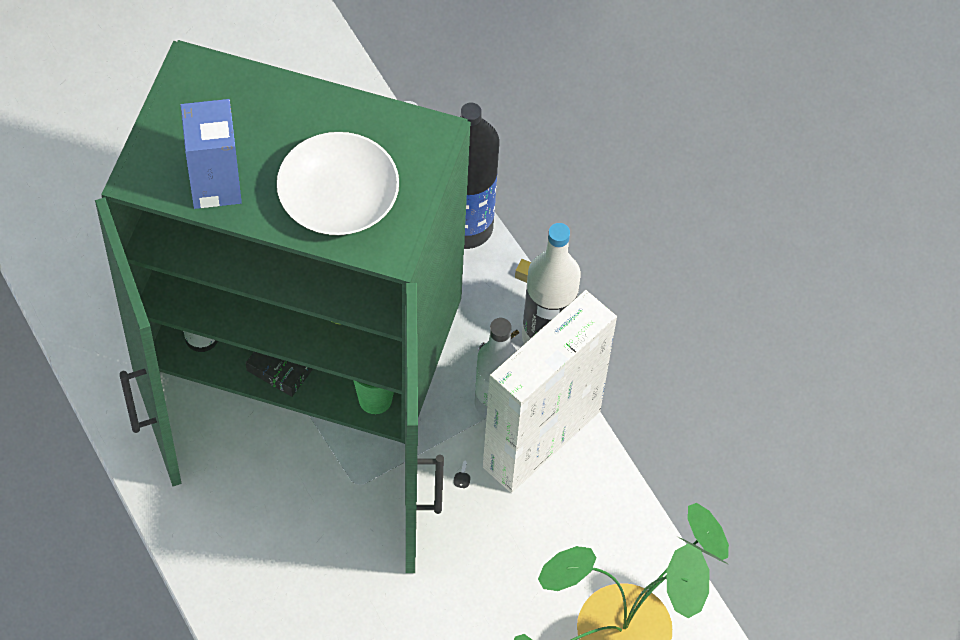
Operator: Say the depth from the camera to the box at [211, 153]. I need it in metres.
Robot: 2.79 m
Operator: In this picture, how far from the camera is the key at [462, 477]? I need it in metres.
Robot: 3.24 m
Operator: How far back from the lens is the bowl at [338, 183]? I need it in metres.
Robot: 2.92 m
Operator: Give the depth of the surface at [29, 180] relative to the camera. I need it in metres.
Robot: 3.47 m
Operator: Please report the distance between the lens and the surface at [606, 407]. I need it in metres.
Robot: 4.05 m
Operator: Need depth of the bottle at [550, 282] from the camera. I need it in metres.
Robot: 3.17 m
